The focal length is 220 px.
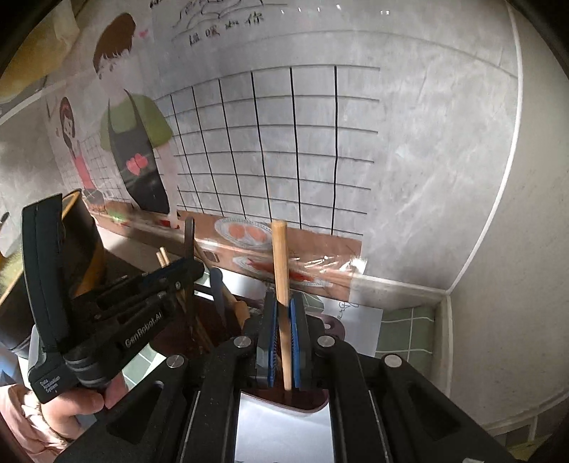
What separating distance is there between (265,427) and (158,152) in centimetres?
40.8

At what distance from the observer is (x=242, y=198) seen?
0.281 m

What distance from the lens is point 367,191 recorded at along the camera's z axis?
0.209 m

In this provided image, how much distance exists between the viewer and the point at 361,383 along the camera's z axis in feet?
0.176

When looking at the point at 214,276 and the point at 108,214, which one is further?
the point at 108,214

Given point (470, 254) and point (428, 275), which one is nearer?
point (470, 254)

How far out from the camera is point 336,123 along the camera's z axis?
176mm

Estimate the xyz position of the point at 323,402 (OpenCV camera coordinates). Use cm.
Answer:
(3.0, 12.5, 13.5)

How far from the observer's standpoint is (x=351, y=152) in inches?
7.48

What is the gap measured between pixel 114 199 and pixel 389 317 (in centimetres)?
66.2

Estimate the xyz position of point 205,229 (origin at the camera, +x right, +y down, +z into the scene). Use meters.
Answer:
(-0.134, -0.021, 0.357)

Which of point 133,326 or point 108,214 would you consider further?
point 108,214

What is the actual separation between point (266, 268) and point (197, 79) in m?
0.282

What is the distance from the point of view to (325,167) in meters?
0.211

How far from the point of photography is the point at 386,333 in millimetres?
266

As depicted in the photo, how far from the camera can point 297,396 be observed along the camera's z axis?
0.471 feet

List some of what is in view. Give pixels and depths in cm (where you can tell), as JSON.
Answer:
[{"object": "dark red utensil holder", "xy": [210, 320], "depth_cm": 22.5}, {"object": "cartoon sticker", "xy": [131, 150], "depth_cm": 29.9}, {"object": "black box", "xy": [83, 242]}, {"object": "light wooden chopstick", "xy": [279, 256], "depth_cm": 11.3}, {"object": "side wall", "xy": [498, 285]}, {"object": "dark handle", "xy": [190, 232]}]

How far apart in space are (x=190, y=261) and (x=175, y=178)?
187mm
